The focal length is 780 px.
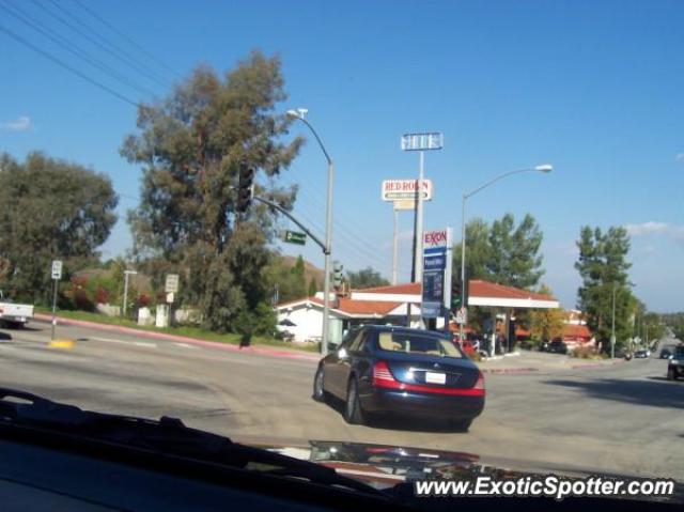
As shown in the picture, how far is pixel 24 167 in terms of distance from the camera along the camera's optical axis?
2087 inches

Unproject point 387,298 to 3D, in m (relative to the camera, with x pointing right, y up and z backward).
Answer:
(2.92, -2.75, -50.12)

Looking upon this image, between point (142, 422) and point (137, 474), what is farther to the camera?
point (142, 422)

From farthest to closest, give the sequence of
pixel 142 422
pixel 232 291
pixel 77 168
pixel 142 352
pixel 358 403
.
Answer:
pixel 77 168, pixel 232 291, pixel 142 352, pixel 358 403, pixel 142 422

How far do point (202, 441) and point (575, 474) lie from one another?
167 centimetres

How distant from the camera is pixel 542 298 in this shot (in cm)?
5131

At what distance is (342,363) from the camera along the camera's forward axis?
12.7 meters

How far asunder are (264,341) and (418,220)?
70.1ft

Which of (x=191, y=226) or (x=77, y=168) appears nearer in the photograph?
(x=191, y=226)

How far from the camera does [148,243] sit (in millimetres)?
43781

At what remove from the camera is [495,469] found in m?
3.62

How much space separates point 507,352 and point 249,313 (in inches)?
1060

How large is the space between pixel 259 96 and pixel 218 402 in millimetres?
32431

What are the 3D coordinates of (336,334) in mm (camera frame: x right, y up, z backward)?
(-420, -5580, -55781)

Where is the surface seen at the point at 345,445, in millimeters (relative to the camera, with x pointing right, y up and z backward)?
(22, -1128, -4652)

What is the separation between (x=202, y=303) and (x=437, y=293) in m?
14.0

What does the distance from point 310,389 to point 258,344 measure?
78.4ft

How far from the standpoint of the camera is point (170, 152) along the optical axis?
4253cm

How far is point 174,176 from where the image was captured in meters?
43.2

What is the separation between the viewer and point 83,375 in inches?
640

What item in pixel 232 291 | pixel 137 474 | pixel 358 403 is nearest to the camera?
pixel 137 474

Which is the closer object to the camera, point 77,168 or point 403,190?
point 77,168

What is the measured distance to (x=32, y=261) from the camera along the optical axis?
5159 centimetres
